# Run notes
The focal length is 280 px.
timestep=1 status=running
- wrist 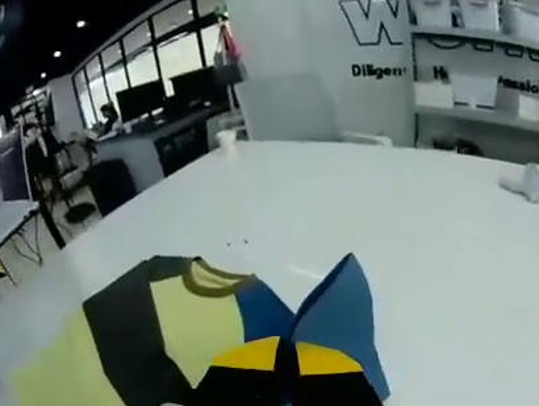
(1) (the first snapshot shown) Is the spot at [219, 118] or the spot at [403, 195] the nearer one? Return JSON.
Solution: {"result": "spot at [403, 195]"}
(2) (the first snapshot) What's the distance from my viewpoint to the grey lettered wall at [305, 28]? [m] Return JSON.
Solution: {"result_m": 2.13}
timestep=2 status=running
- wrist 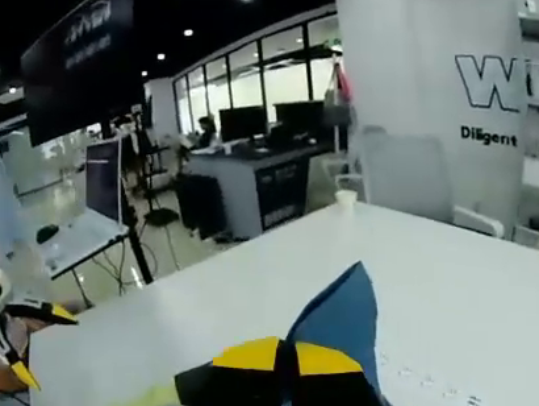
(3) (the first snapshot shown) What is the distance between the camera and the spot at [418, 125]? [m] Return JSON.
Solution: {"result_m": 2.07}
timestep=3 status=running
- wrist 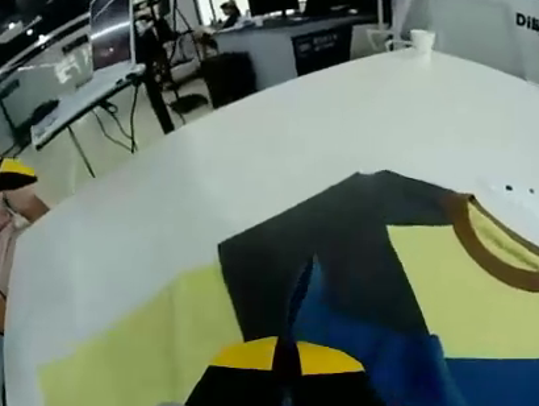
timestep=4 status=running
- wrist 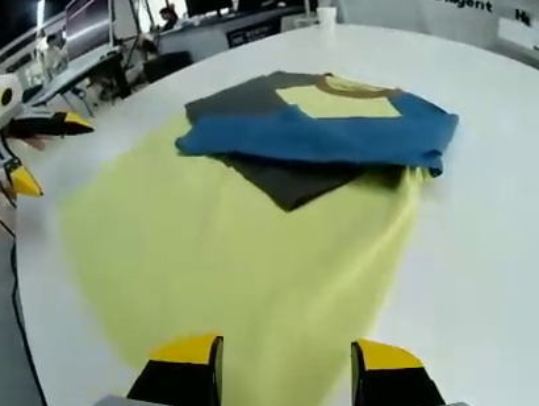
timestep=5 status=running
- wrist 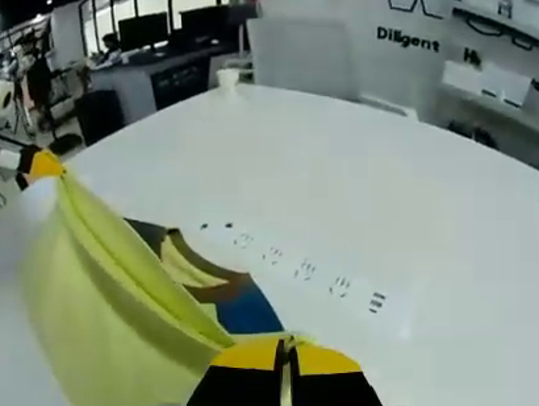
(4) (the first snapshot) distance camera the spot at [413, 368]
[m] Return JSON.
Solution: {"result_m": 0.24}
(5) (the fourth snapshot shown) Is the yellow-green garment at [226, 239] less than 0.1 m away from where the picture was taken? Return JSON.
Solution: {"result": false}
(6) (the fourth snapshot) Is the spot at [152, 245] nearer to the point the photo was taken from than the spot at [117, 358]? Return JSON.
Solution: {"result": false}
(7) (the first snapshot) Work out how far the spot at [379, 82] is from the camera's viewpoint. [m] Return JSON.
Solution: {"result_m": 2.15}
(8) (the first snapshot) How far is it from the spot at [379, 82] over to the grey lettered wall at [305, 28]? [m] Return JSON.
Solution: {"result_m": 0.82}
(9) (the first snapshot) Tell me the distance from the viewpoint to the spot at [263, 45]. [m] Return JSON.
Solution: {"result_m": 2.32}
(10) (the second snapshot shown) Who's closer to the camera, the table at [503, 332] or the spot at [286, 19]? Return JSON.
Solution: {"result": "table at [503, 332]"}
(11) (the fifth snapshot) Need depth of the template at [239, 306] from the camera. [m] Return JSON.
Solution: {"result_m": 0.26}
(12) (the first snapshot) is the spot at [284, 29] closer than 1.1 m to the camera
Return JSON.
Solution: {"result": false}
